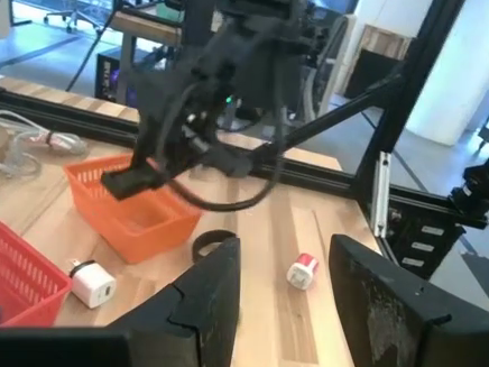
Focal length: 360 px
(1) Which sideways error, left or right from the camera's view, does the white plug have when the gripper is the reference?
Solution: left
(2) If the image were mistakenly rotated 180 degrees, which side of centre would the white plug land on, left or right?
Solution: right
